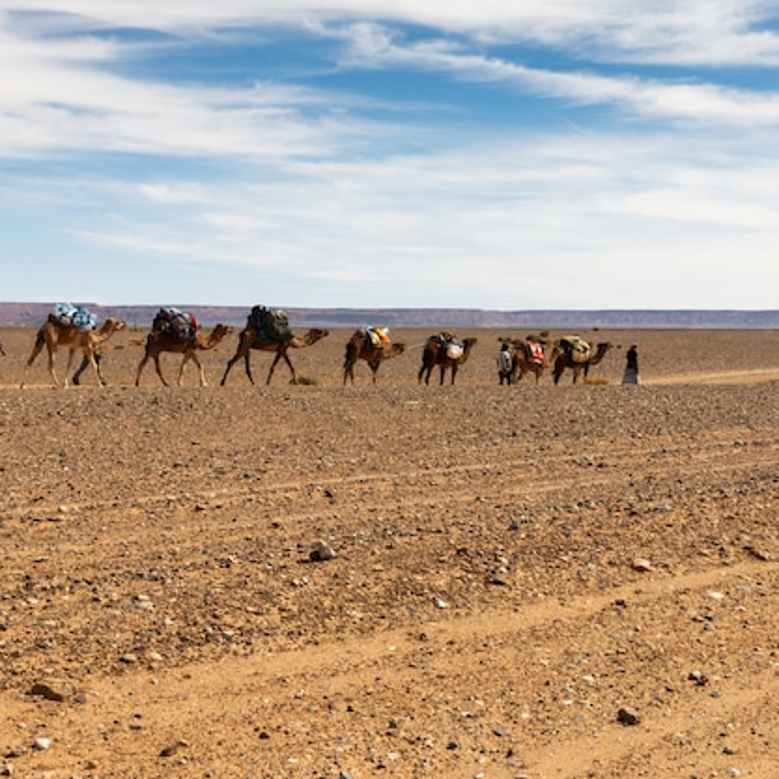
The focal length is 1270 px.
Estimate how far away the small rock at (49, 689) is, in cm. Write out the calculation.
Endpoints: (28, 690), (78, 692)
Physical size ≈ 29.6 cm
Apparent size = √((78 - 28)² + (692 - 690)²) = 50 px
Distance = focal length × physical size / apparent size = 1270 × 29.6 / 50 = 751.8 cm
